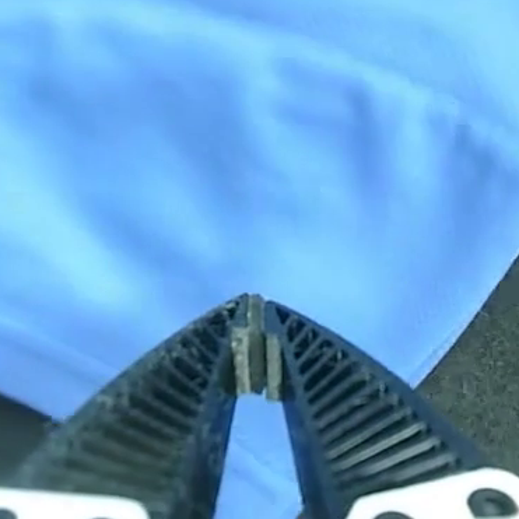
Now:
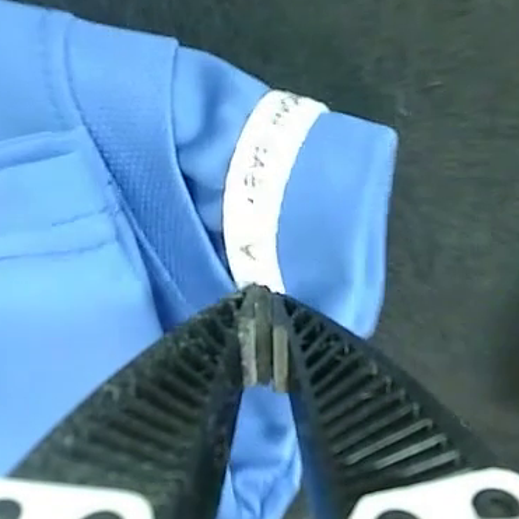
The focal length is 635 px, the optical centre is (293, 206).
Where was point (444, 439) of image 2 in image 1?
on the gripper
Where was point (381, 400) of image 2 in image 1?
on the gripper
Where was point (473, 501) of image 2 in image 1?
on the gripper
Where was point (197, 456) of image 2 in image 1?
on the gripper
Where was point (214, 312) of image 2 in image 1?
on the gripper
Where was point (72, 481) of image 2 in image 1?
on the gripper
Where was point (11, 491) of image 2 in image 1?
on the gripper
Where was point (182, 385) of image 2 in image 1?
on the gripper
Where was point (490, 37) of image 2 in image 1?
out of view
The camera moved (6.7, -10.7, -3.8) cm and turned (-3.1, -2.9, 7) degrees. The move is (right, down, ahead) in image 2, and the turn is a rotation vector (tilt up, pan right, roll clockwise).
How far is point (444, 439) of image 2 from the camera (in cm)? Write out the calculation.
In image 1: it moves with the camera, so can't triangulate
Depth by eye ≈ 9.0 cm
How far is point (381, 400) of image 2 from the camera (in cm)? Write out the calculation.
In image 1: it moves with the camera, so can't triangulate
Depth by eye ≈ 9.7 cm
